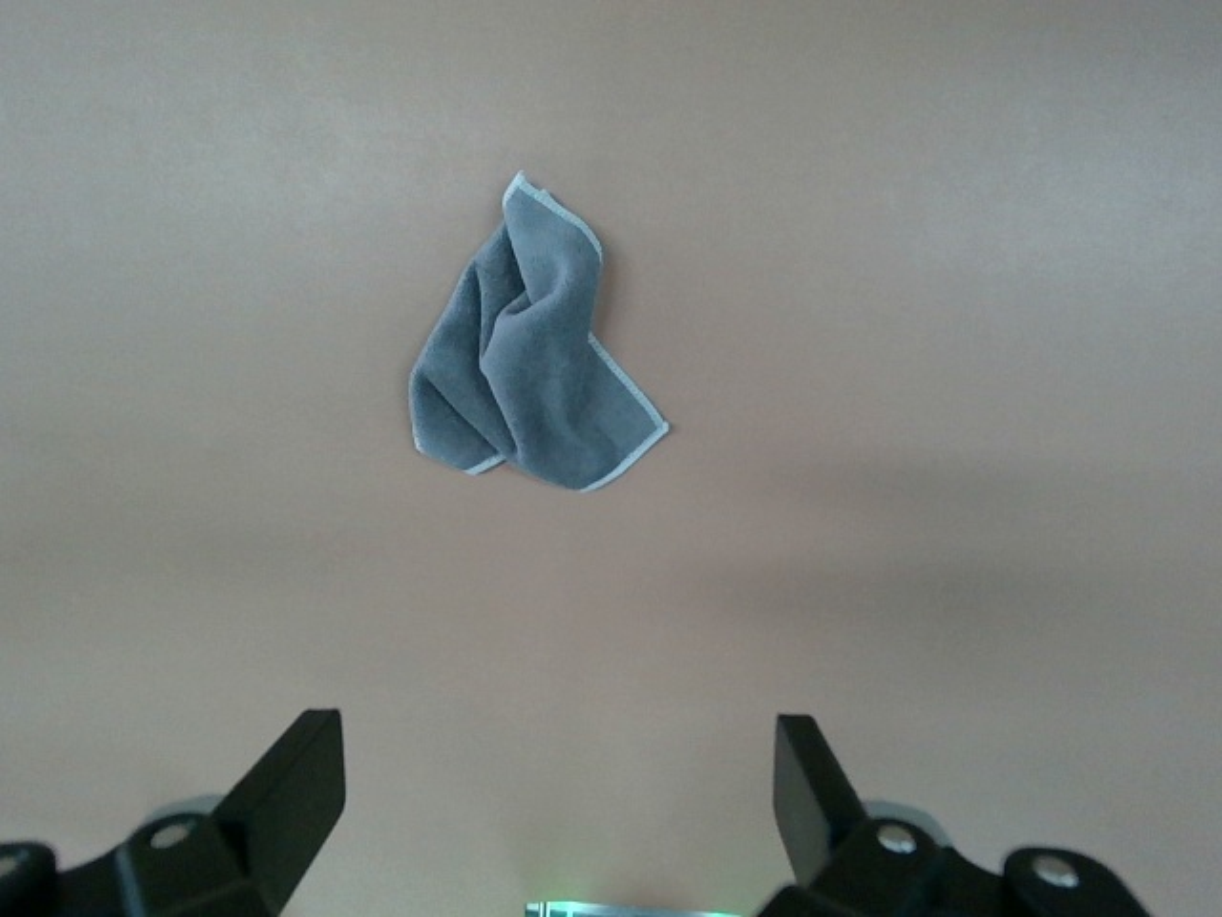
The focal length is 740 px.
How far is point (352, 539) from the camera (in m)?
0.575
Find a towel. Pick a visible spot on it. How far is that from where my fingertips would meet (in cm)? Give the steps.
Where the fingertips would meet: pixel (567, 730), depth ≈ 16.4 cm
Towel: pixel (516, 383), depth ≈ 50.5 cm
Ahead = object depth − fingertip depth = 50.5 − 16.4 = 34.1 cm
Right of the fingertips ≈ -5.7 cm
Down from the fingertips ≈ -11.3 cm
Straight-line distance = √(ahead² + right² + down²) = √(34.1² + (-5.7)² + (-11.3)²) = 36.4 cm
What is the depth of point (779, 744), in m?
0.144
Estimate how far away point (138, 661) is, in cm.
60.3
